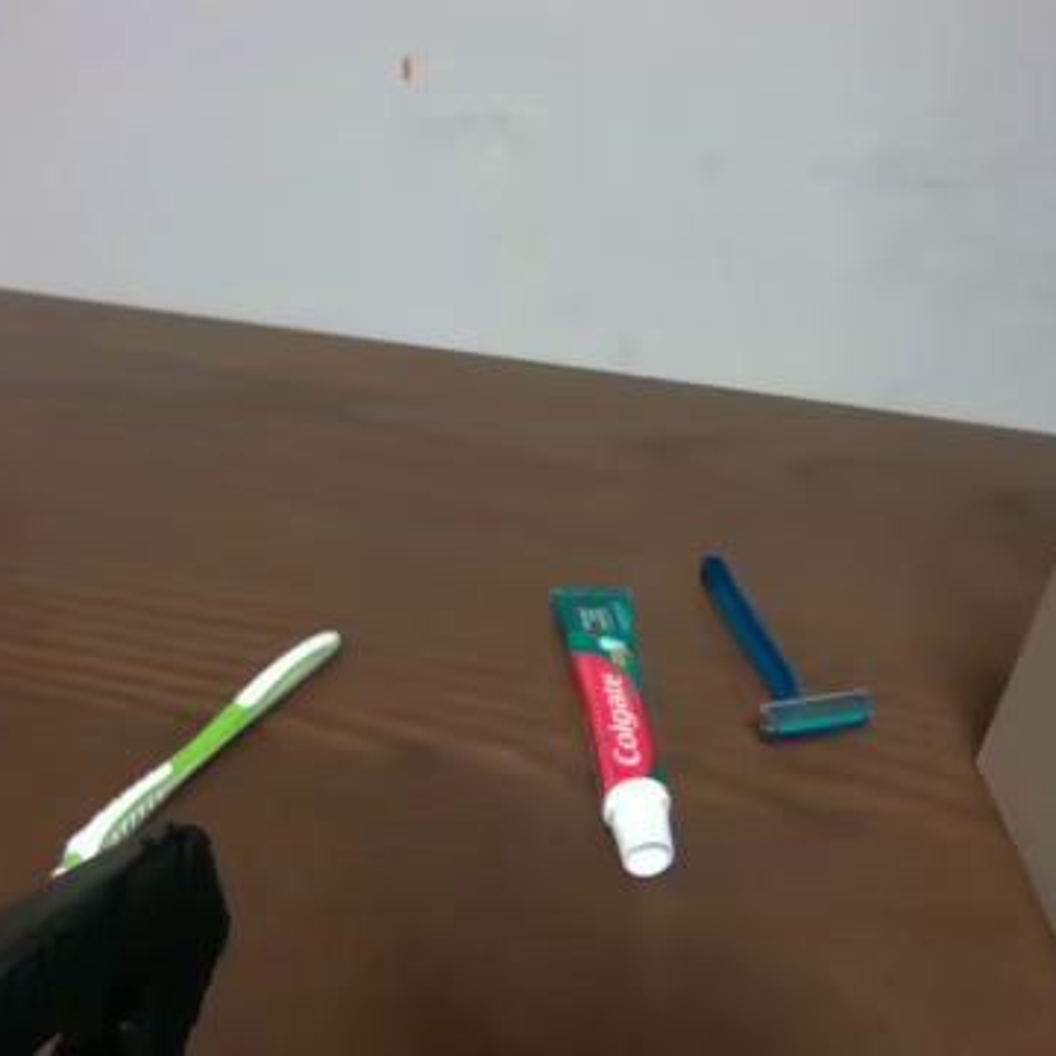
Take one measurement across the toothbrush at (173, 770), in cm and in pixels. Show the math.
True span: about 11.8 cm
Endpoints: (53, 874), (333, 633)
Span in pixels = sqrt((333 - 53)^2 + (874 - 633)^2) = 369 px
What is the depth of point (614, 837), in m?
0.307
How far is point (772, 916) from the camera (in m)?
0.288
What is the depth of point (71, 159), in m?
0.584
